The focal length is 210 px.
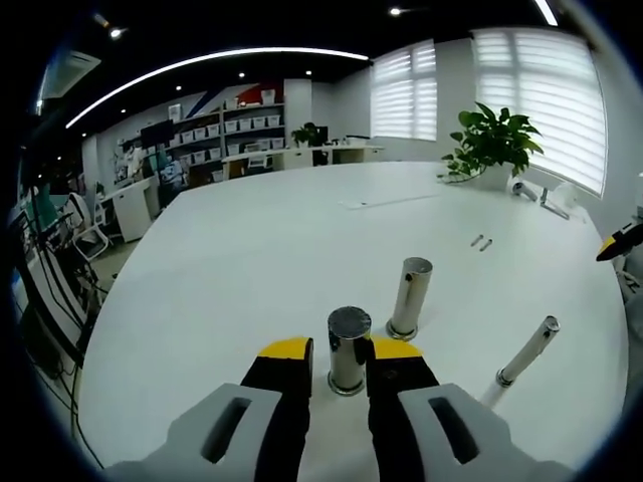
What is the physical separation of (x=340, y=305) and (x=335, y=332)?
3.97 inches

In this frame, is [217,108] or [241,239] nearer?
[241,239]

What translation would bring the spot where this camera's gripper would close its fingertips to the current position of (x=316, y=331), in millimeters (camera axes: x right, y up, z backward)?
(-18, -10, -44)

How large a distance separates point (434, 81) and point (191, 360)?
362.9 cm

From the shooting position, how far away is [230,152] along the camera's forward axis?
405.3cm

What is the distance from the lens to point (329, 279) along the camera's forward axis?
8.67 inches

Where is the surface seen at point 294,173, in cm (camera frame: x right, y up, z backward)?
(-16.4, 29.2, -81.7)

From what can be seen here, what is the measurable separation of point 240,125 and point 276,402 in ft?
16.989

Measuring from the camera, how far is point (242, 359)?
0.132 meters

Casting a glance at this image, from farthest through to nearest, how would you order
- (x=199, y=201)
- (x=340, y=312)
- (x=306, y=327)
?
1. (x=199, y=201)
2. (x=306, y=327)
3. (x=340, y=312)

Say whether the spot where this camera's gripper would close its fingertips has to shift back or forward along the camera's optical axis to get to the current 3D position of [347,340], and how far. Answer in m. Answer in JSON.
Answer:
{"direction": "back", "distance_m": 0.030}

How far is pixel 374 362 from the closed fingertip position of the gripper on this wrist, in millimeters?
42

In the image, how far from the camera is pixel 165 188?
260.0 cm

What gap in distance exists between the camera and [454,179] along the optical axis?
73.7 centimetres

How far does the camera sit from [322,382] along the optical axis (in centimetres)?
12.1

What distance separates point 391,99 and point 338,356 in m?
4.214

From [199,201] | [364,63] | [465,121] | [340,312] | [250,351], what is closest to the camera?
[340,312]

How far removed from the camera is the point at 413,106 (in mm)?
2772

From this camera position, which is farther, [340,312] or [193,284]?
[193,284]

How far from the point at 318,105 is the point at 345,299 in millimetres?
5880

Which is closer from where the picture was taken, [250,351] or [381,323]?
[250,351]

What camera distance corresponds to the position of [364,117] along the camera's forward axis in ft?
13.134

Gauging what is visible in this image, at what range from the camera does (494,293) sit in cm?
18.3

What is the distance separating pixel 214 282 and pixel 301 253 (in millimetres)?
114

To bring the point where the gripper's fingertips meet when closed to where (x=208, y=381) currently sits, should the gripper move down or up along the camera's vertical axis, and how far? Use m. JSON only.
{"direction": "down", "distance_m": 0.039}

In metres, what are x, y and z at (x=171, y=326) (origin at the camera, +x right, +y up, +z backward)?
(-0.157, -0.078, -0.148)

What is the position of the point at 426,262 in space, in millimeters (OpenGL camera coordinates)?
(59, -11, -130)
